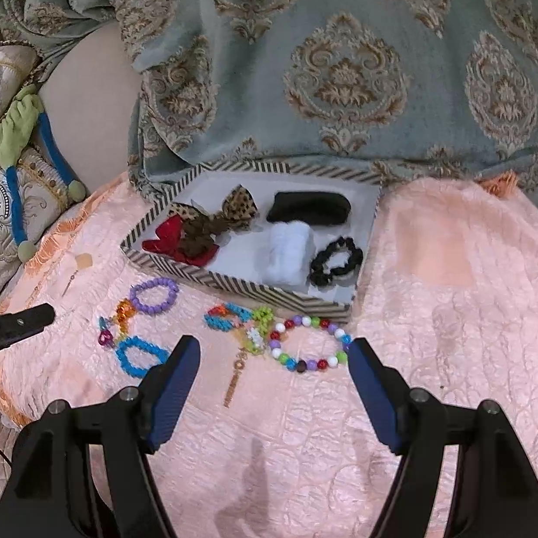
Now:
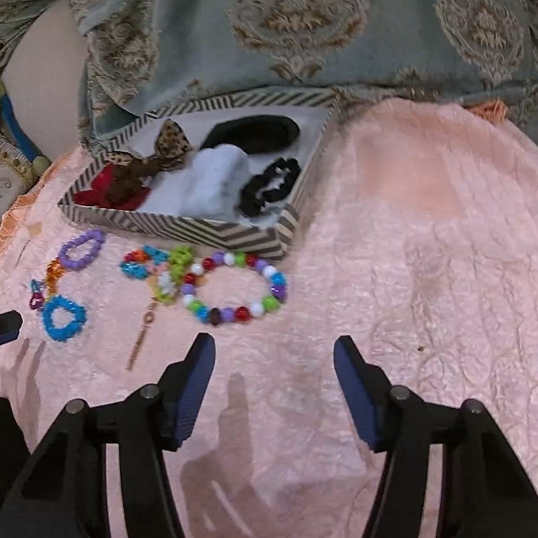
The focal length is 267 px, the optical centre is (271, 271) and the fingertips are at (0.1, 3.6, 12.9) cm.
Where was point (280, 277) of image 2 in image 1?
[348, 337]
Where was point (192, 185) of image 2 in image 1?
[273, 257]
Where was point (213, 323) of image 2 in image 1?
[298, 371]
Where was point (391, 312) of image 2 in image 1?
[423, 362]
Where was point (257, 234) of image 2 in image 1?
[335, 307]
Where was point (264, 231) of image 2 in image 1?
[342, 306]
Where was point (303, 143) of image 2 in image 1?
[354, 219]
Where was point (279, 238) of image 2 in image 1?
[349, 310]
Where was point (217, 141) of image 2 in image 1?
[283, 212]
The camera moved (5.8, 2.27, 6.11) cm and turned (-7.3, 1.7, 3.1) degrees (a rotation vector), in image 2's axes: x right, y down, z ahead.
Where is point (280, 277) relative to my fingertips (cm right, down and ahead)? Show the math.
Match in image 1: (348, 337)
Lens distortion: too large to triangulate
Depth by eye ≈ 17.2 cm
Right of the camera = (x − centre x) × depth / focal length = (280 − 271) × 17.2 / 267 = 0.6 cm
Down from the camera = (y − centre y) × depth / focal length = (277 − 271) × 17.2 / 267 = 0.4 cm
From the fingertips = (right, down, depth) − fingertips = (0.6, 0.4, 17.2) − (0.1, 3.6, 12.9) = (0.5, -3.2, 4.3) cm
Between the fingers? no
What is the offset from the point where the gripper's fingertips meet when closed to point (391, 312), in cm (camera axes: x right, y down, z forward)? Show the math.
Match in image 1: (423, 362)
Lens distortion: too large to triangulate
Depth by eye ≈ 14.9 cm
Right of the camera ≈ 7.3 cm
Down from the camera ≈ 2.5 cm
From the fingertips = (right, down, depth) − fingertips = (7.3, 2.5, 14.9) − (0.1, 3.6, 12.9) = (7.2, -1.1, 2.0) cm
Between the fingers? no
